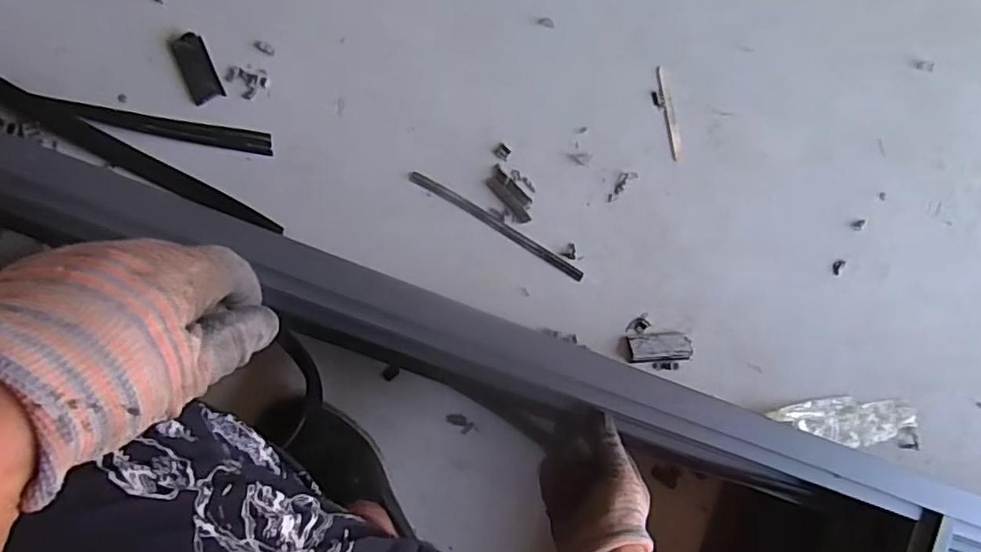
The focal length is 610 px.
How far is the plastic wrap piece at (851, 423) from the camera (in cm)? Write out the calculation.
Edge pixels: (765, 413), (918, 428)
True span ≈ 18.9 cm
Apparent span = sqrt((918 - 765)^2 + (428 - 413)^2) = 154 px
Depth = focal length * true span / apparent span = 610 * 18.9 / 154 = 74.9 cm
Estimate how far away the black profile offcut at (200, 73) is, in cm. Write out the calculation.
Edge pixels: (181, 34), (210, 101)
True span ≈ 7.5 cm
Apparent span = sqrt((210 - 181)^2 + (101 - 34)^2) = 73 px
Depth = focal length * true span / apparent span = 610 * 7.5 / 73 = 62.7 cm
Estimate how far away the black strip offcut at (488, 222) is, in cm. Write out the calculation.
Edge pixels: (410, 173), (583, 277)
True span ≈ 22.6 cm
Apparent span = sqrt((583 - 410)^2 + (277 - 173)^2) = 202 px
Depth = focal length * true span / apparent span = 610 * 22.6 / 202 = 68.2 cm
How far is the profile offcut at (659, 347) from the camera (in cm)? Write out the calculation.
Edge pixels: (626, 348), (692, 345)
True span ≈ 7.7 cm
Apparent span = sqrt((692 - 626)^2 + (348 - 345)^2) = 66 px
Depth = focal length * true span / apparent span = 610 * 7.7 / 66 = 71.2 cm
